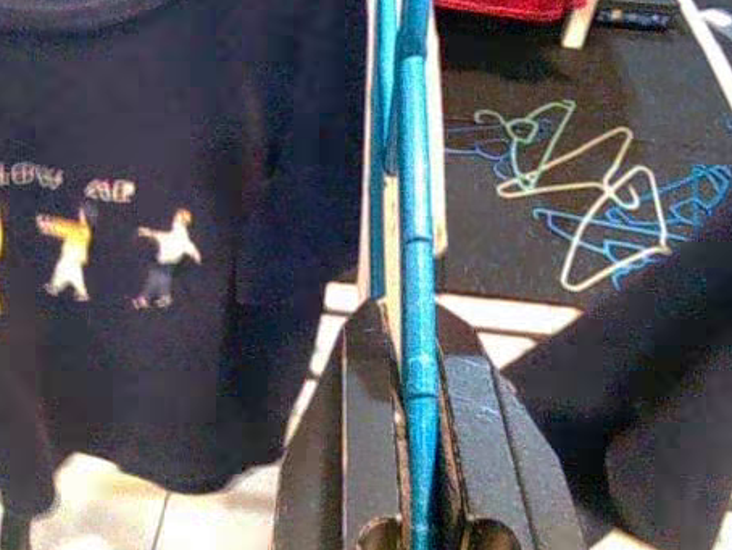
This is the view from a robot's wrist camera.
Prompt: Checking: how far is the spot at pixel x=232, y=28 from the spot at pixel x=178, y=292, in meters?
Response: 0.199 m.

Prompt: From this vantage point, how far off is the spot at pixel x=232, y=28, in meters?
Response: 0.310 m.

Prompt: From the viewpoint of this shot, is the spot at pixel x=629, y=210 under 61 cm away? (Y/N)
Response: N.

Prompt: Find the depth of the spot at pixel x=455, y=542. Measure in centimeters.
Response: 7.3 cm.

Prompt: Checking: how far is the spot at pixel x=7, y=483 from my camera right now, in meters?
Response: 0.504 m.

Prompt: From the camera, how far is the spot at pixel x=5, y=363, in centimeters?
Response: 44.0 cm.

